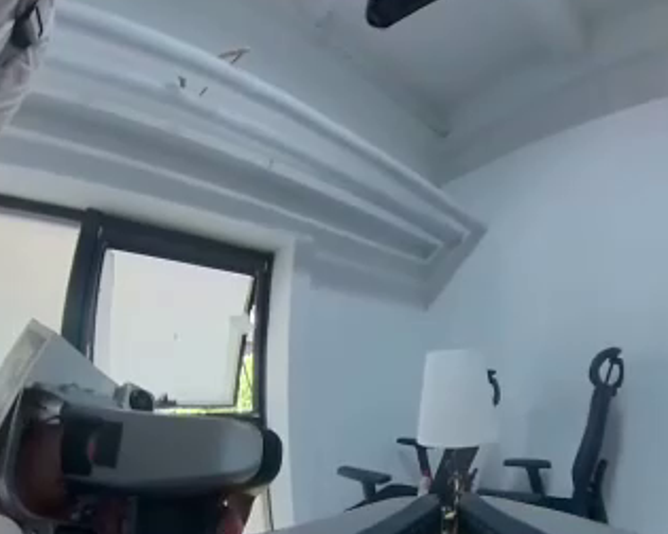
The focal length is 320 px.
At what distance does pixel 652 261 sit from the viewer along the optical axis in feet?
3.206

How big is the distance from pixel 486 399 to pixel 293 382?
1102 mm

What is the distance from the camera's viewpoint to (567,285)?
1303mm

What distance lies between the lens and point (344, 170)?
5.032ft

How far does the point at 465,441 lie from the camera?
43.5cm

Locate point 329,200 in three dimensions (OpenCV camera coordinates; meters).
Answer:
(-0.028, -0.348, 1.755)

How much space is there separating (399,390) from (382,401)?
0.139 m

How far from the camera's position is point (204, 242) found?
66.32 inches

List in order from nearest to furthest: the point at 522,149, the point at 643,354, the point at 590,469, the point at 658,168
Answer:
the point at 590,469 → the point at 643,354 → the point at 658,168 → the point at 522,149

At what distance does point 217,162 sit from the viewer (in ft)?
4.987

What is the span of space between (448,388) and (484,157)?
1.992 meters

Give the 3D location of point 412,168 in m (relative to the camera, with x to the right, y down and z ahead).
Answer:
(0.517, -0.707, 2.241)

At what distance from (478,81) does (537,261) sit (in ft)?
5.295

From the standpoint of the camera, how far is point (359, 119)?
2.097 metres

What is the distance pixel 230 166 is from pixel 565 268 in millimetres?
1678

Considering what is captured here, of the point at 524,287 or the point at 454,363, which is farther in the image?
the point at 524,287

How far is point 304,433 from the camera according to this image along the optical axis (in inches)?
54.57

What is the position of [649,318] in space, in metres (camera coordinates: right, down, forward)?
(1.324, 0.158, 0.922)

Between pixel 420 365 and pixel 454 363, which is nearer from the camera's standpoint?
pixel 454 363

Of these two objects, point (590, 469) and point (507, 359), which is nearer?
point (590, 469)

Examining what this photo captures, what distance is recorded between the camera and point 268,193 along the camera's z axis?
5.442 ft

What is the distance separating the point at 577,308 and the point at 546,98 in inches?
57.08

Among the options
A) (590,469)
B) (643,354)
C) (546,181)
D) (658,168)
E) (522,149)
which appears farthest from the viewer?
(522,149)
